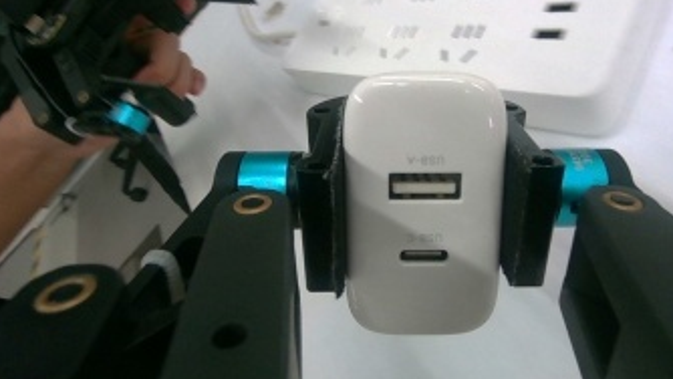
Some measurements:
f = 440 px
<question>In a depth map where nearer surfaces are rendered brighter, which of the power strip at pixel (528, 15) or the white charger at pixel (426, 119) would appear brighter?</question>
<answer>The white charger</answer>
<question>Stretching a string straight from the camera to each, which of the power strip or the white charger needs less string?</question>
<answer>The white charger</answer>
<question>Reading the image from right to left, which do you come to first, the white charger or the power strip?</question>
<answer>The power strip</answer>
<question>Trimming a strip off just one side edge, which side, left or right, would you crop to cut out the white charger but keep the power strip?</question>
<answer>Left</answer>
